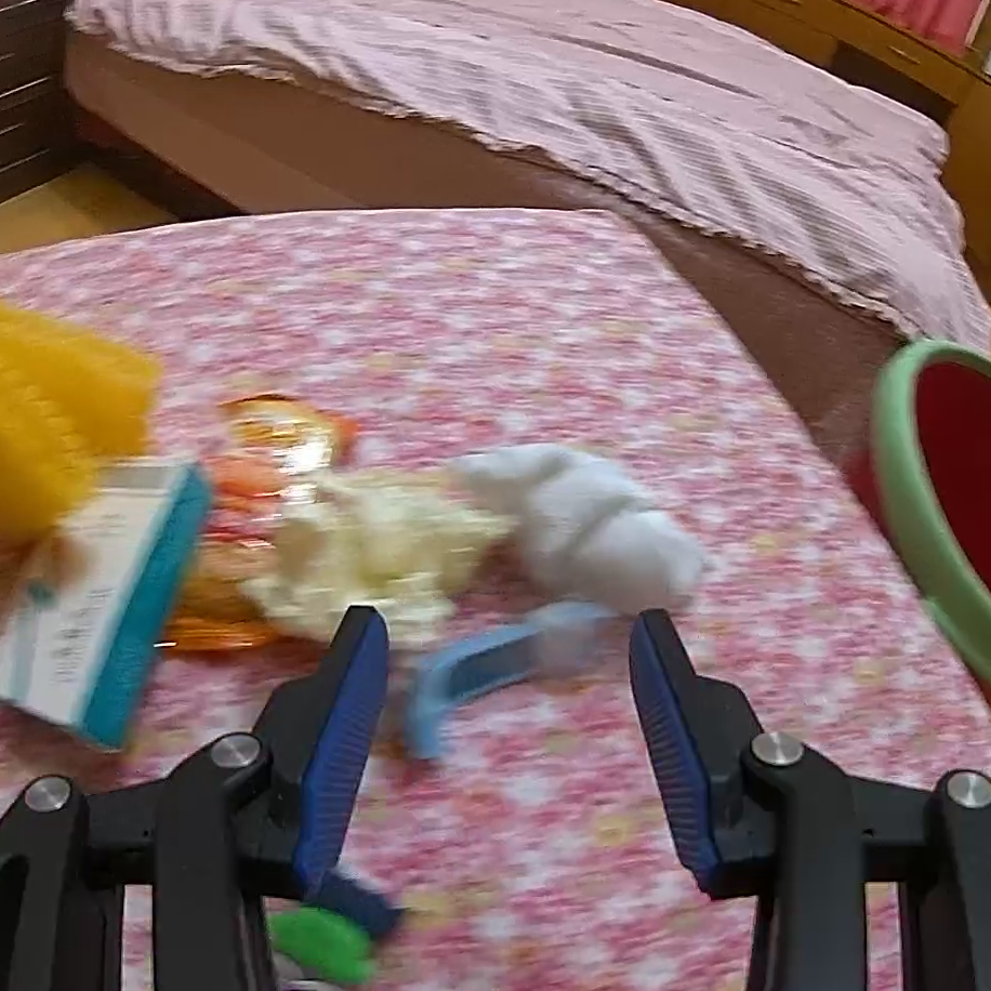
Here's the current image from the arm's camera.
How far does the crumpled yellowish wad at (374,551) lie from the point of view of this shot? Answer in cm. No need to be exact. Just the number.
18
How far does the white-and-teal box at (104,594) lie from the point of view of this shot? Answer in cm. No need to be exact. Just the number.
15
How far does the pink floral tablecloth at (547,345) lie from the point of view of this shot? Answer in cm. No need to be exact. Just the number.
31
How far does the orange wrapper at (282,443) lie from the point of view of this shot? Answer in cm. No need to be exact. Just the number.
22
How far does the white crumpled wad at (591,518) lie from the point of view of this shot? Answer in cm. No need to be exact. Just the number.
20
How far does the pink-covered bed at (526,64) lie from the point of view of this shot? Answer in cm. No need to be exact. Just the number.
85
